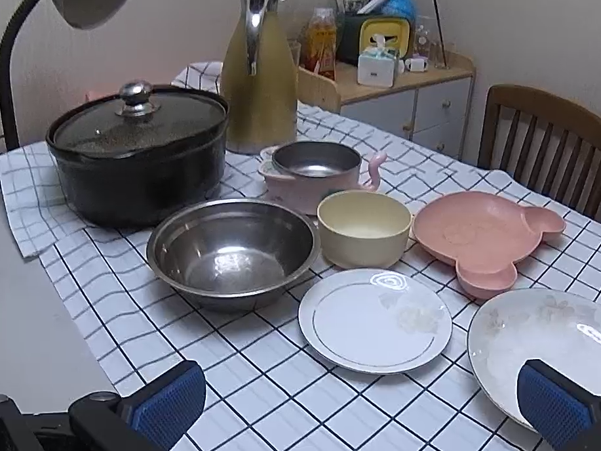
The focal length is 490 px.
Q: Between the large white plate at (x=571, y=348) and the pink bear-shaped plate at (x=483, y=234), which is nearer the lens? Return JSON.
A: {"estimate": "large white plate"}
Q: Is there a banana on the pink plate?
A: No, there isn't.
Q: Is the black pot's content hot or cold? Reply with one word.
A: Unknown
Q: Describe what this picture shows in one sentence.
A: A robot gripper is in front of a table with a checked cloth, holding a black lidded pot, a metal bowl, plates and other dishes, with a chair and a cabinet behind.
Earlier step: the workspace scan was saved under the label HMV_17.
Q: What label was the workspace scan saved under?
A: HMV_17
